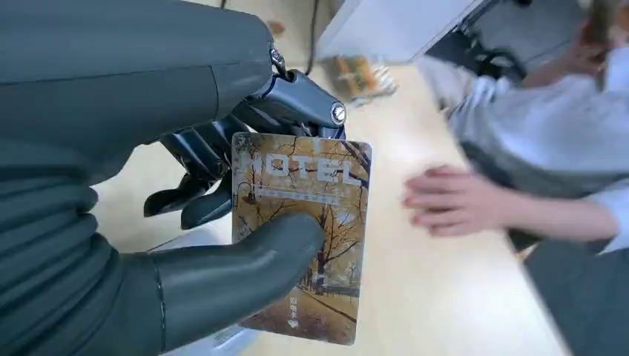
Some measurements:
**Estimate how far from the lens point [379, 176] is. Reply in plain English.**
The camera is separated from point [379, 176] by 35.2cm.

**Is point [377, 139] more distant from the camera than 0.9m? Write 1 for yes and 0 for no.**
0

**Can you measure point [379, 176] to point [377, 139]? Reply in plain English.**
From point [379, 176] to point [377, 139] it is 5.2cm.

